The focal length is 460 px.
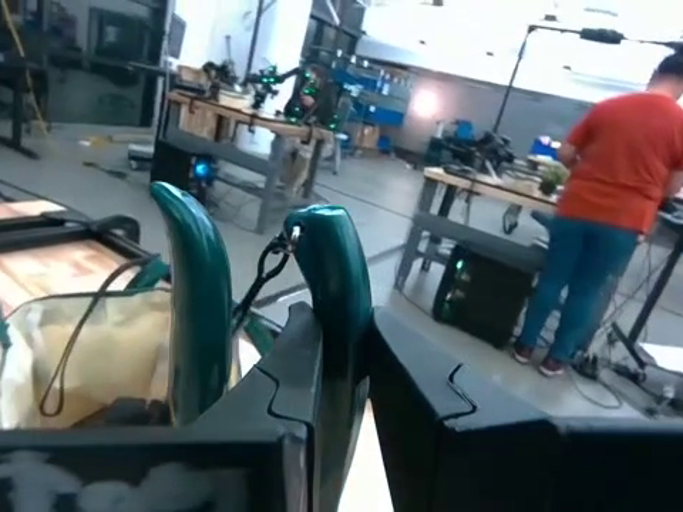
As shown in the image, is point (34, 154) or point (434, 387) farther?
point (34, 154)

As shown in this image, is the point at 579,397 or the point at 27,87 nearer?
the point at 579,397

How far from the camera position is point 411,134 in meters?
5.11

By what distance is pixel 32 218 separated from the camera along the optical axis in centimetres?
65.9

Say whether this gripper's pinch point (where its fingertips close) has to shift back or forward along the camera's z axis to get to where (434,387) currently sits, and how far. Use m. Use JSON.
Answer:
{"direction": "back", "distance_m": 0.041}

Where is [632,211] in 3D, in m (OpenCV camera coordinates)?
(1.386, -0.215, 2.300)

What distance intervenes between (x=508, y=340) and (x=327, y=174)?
10.754 ft

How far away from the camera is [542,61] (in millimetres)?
4038

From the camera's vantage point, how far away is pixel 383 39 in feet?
16.57

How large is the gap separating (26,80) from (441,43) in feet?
13.30

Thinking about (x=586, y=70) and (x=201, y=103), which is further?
(x=586, y=70)

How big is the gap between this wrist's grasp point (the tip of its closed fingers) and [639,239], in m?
2.72

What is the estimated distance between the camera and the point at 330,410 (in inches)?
3.82

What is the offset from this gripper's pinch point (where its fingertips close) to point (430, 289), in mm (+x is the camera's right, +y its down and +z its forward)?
(640, 225, 3330)

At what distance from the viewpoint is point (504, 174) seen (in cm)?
319.0

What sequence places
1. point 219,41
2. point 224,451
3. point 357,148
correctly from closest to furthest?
point 224,451 → point 219,41 → point 357,148

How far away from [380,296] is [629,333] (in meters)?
1.48

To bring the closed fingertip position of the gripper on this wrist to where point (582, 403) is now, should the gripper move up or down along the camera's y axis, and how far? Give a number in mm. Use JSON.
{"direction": "down", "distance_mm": 738}

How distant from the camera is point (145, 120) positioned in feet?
16.66

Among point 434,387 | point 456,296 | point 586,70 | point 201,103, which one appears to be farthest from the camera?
point 586,70

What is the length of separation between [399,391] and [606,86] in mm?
4566

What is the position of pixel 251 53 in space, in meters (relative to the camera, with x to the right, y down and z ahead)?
(-0.842, -1.885, 4.226)

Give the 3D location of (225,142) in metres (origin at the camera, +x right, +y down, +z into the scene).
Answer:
(-0.944, -0.919, 3.692)

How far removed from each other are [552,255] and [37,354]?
2.60m

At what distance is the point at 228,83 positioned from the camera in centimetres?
369.2

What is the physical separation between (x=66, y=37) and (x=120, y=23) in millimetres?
554

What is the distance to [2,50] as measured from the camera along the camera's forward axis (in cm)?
384.7
